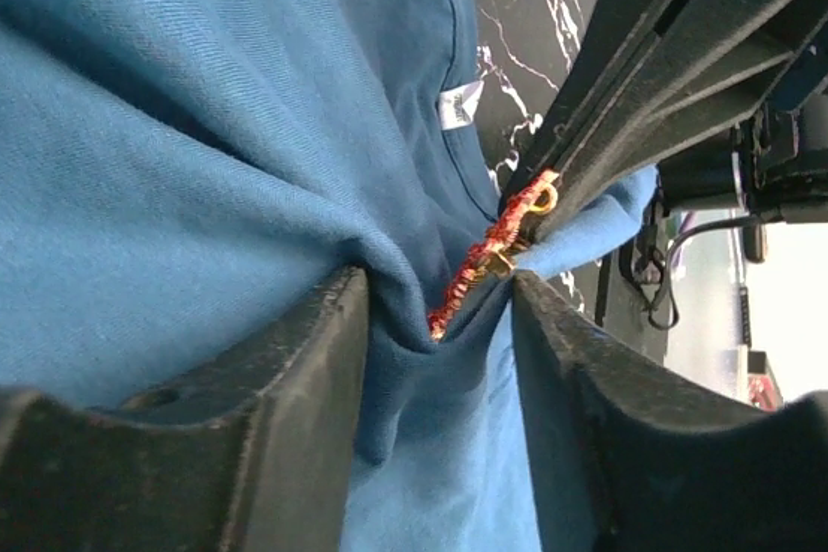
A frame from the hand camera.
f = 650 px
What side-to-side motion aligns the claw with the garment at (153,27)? Left: 4.6 cm
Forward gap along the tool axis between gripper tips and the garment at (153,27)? 0.9 cm
